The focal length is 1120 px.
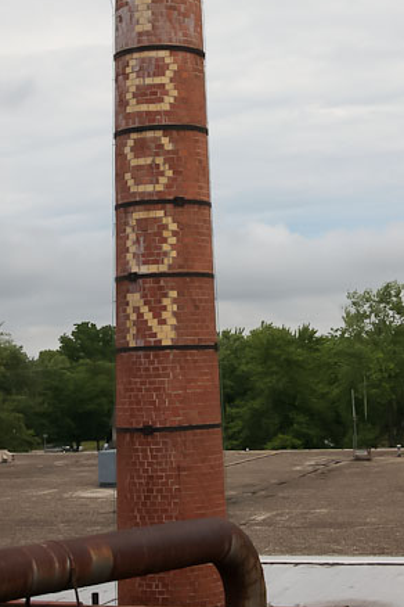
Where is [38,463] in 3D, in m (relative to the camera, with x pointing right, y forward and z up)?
(-7.93, 54.73, -7.71)

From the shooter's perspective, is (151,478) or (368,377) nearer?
(151,478)

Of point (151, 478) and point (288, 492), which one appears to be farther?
point (288, 492)

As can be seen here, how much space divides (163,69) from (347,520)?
60.5 ft

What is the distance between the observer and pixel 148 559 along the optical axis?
9.58m

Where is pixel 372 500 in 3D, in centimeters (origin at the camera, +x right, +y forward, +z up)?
(519, 3486, -598)

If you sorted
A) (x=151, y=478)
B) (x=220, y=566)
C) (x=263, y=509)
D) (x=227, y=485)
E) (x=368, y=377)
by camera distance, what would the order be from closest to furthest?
1. (x=220, y=566)
2. (x=151, y=478)
3. (x=263, y=509)
4. (x=227, y=485)
5. (x=368, y=377)

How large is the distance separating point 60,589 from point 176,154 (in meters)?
7.17

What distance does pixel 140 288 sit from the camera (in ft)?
48.2

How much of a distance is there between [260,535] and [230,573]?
56.6 ft

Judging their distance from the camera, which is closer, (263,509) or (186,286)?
(186,286)

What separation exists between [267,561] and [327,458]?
31.3 metres

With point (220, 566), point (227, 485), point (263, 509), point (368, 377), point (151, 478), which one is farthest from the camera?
point (368, 377)

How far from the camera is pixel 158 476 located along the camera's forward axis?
14.5m

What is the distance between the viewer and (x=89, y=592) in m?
19.4

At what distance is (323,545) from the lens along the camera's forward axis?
25806mm

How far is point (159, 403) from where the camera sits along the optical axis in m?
14.5

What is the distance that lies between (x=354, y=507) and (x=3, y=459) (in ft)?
88.5

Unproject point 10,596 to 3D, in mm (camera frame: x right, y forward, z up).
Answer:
(-1381, 8200, -2102)

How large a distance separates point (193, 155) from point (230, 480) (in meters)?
30.0

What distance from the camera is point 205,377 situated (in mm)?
14838

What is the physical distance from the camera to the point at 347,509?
32.8m

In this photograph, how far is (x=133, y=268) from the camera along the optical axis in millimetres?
14705
